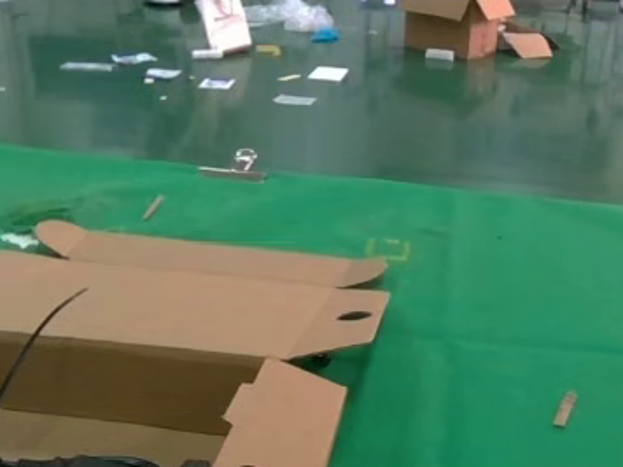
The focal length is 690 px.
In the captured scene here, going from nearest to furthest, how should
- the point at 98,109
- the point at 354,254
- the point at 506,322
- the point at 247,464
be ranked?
1. the point at 247,464
2. the point at 506,322
3. the point at 354,254
4. the point at 98,109

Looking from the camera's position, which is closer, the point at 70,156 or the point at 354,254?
the point at 354,254

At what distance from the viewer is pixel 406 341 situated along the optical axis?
509 millimetres

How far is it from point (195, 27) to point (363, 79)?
4.524ft

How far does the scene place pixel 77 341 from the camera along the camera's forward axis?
430 mm

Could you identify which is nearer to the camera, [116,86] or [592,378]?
[592,378]

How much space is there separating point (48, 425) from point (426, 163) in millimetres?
2368

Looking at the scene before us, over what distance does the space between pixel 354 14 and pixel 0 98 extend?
239.4 centimetres

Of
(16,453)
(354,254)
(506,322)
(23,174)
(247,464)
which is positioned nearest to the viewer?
(247,464)

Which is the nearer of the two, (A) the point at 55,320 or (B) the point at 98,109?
(A) the point at 55,320

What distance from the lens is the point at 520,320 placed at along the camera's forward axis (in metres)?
0.53

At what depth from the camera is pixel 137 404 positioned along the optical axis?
439 millimetres

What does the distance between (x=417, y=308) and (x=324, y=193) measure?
22.9cm

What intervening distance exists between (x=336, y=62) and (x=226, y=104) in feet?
2.82

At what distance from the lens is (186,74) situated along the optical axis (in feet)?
11.87

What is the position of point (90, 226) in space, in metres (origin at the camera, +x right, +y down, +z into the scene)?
(-0.202, -0.008, 0.672)

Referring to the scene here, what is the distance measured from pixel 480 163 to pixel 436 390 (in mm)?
2347

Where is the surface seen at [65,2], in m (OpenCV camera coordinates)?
(-1.646, -1.565, 4.803)

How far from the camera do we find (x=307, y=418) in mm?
376

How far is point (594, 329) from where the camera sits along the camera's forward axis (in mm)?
512

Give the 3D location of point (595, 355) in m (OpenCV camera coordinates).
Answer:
(0.208, 0.091, 0.485)

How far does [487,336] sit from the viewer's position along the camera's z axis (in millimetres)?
510

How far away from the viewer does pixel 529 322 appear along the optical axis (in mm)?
523
